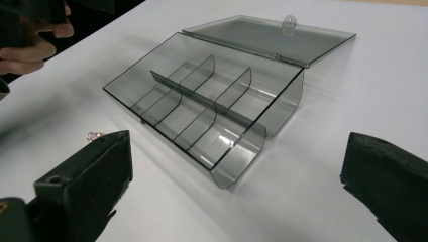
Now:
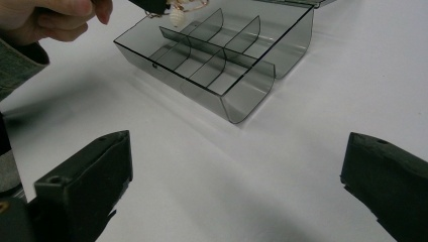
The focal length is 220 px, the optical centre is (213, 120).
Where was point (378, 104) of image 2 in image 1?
hidden
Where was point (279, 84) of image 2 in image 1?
[270, 142]
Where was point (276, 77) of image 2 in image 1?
[267, 137]
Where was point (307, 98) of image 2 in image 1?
[299, 161]
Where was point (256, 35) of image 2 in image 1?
[247, 86]
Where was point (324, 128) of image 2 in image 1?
[317, 198]
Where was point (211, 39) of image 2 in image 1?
[202, 85]
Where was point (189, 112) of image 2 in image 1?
[178, 168]
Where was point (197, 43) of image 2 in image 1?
[188, 92]
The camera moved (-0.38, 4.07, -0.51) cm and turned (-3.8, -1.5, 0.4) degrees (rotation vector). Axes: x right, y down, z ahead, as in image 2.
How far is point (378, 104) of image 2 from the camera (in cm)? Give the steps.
In image 1: hidden, so can't triangulate
Estimated depth ≈ 16.6 cm
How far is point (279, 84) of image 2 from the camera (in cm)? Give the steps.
In image 1: (270, 142)
Lens distortion: small
Without the rotation = (270, 142) rotated by (3.8, 1.5, -0.4) degrees = (276, 127)
Shift in y = 127 − 84 = 43 px
Pixels from centre = 127 − 120 = 7 px
Depth = (focal length × move down − pixels from centre × move ahead) ÷ shift = (220 × 4.07 − 7 × (-0.51)) ÷ 43 = (895.4 − (-3.57)) ÷ 43 = 898.97 ÷ 43 = 20.9 cm
